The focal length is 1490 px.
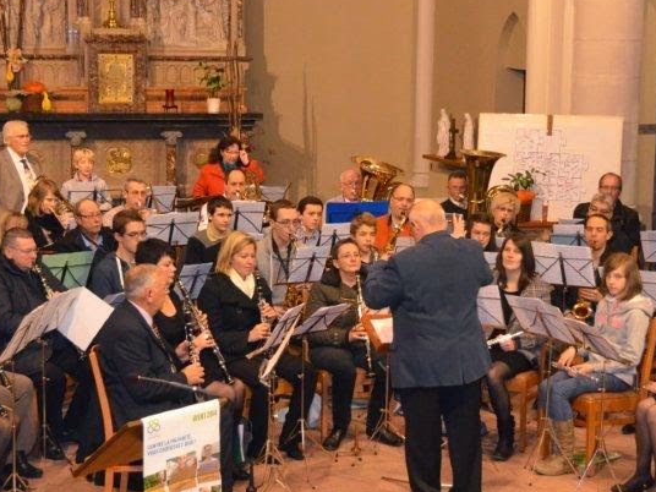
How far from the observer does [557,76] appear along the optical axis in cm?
1385

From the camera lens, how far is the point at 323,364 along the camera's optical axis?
8948 millimetres

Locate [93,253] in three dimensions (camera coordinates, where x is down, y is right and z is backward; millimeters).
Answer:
(51, -1480, -9442)

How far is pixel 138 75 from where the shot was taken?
15.9m

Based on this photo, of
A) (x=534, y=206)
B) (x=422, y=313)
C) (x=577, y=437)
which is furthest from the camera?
(x=534, y=206)

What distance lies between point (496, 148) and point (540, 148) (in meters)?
0.38

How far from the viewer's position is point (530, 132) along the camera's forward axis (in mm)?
12734

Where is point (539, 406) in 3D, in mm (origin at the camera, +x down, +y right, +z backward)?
(966, 1267, -8901)

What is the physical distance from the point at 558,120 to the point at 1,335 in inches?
229

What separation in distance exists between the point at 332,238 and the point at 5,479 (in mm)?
2813

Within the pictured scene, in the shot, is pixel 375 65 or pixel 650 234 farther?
pixel 375 65

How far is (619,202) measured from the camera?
37.7 feet

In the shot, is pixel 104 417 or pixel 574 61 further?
pixel 574 61

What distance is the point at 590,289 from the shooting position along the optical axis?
382 inches

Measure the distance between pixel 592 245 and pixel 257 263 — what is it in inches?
88.5

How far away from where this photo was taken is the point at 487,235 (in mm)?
10011

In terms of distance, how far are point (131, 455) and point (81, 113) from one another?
28.7 feet

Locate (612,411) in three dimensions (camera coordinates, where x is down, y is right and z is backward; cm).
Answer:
(96, 165, -856)

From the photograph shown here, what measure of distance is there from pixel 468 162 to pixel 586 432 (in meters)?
4.07

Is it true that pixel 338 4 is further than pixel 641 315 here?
Yes

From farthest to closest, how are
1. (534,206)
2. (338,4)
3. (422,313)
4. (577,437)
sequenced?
(338,4) → (534,206) → (577,437) → (422,313)

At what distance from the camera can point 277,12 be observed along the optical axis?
58.5ft

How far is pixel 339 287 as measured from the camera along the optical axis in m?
9.18
